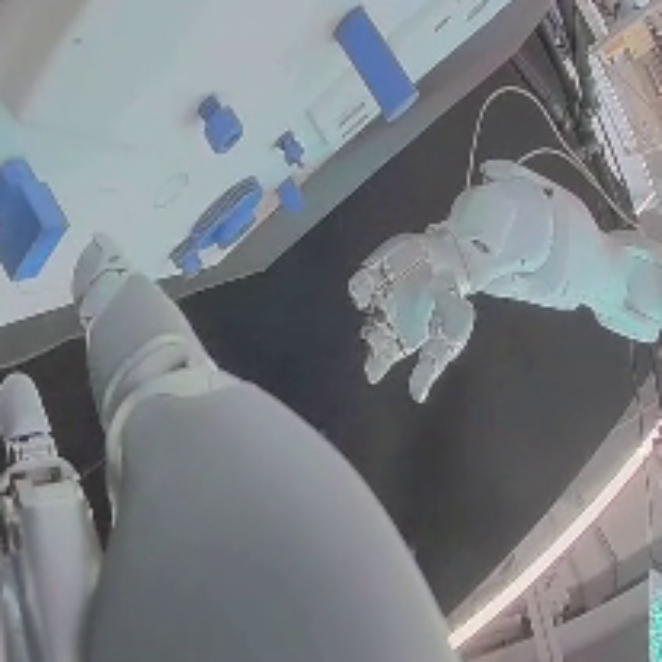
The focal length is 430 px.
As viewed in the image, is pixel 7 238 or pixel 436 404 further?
pixel 436 404

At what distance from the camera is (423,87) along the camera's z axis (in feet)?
1.571

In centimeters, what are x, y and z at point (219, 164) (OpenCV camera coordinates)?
(-6.0, -8.0, 24.7)

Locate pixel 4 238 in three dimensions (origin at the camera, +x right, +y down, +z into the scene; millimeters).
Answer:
(-92, -27, 102)

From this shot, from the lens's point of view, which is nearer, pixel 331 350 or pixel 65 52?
pixel 65 52

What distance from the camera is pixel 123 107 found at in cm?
11.2

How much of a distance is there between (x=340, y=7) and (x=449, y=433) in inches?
46.58

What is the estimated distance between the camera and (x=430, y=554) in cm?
127.8

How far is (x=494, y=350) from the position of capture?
1.269 metres

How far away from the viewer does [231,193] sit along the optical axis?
29.7 cm

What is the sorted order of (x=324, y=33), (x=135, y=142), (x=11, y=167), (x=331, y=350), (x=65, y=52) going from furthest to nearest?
(x=331, y=350), (x=324, y=33), (x=135, y=142), (x=11, y=167), (x=65, y=52)

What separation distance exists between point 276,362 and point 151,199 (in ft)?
2.795

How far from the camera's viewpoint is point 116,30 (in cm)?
8.7

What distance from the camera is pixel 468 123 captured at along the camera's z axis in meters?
0.906

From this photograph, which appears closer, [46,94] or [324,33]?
[46,94]

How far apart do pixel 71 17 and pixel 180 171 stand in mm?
139

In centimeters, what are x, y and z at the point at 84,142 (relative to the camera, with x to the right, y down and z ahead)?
(-7.8, -5.6, 12.8)

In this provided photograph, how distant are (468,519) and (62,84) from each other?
1.415m

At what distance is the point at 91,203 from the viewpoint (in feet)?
0.536

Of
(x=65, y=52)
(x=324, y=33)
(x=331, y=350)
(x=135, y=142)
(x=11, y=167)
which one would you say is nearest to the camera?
(x=65, y=52)

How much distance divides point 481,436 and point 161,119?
51.12 inches

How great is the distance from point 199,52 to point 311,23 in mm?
55

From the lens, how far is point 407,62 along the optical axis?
0.321 m
